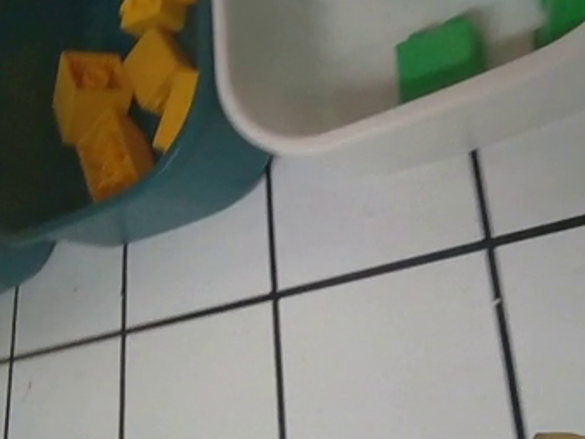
- Work out how far the surface at <417, 366> is from the camera's viewpoint. No need to be exact.
- Maybe 25 centimetres.
- Let me know the depth of the surface at <464, 71>. No need to be exact.
- 25 centimetres from the camera.
- Depth of the surface at <383, 220> from the viewer? No need to be exact.
- Maybe 28 centimetres.
- The surface at <60, 71> — depth? No need to be exact.
- Estimated at 37 centimetres.
- How far away does the surface at <354, 100> sit from the point where this was shot? No need to be exact.
- Estimated at 29 centimetres.
- Compute the depth of the surface at <361, 331> in camera coordinates. No need to be exact.
- The surface at <361, 331> sits about 27 centimetres away.
- Estimate the real-world distance between the surface at <343, 208> and the surface at <361, 331>. No need to be exact.
- Somewhere around 5 centimetres.
